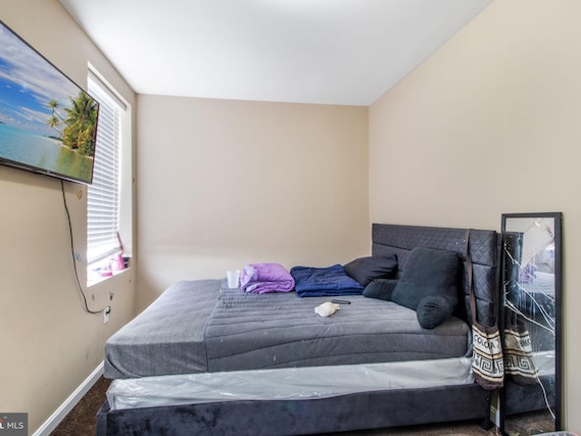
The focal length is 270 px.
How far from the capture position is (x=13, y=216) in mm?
1385

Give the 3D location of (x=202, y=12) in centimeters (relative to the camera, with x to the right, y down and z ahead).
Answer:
(-59, -138, 181)

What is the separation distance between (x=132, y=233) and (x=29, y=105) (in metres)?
1.80

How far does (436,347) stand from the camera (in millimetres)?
1663

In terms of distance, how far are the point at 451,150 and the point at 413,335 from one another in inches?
55.3

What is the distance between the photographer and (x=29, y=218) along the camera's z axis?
1483mm

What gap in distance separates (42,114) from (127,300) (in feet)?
6.58

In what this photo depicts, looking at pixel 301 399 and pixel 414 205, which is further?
pixel 414 205

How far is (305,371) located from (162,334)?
0.83 metres

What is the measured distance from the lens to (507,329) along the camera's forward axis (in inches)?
65.7

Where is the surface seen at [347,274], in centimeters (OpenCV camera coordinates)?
(58, 58, 282)

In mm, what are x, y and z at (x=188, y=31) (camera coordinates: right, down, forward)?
(-755, -1376, 1983)

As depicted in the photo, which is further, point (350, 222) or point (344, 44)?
point (350, 222)

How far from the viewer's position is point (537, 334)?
1536mm

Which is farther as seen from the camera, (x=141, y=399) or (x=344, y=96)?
(x=344, y=96)

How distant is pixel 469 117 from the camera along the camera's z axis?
1969 millimetres

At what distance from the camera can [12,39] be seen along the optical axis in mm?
1232

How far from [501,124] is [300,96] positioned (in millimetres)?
2004

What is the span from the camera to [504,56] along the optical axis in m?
1.72

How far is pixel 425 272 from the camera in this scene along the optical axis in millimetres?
1960

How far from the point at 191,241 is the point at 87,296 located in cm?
120

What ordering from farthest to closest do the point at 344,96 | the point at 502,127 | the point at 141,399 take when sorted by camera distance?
the point at 344,96 > the point at 502,127 > the point at 141,399

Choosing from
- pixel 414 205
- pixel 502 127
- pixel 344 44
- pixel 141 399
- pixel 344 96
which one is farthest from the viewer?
pixel 344 96
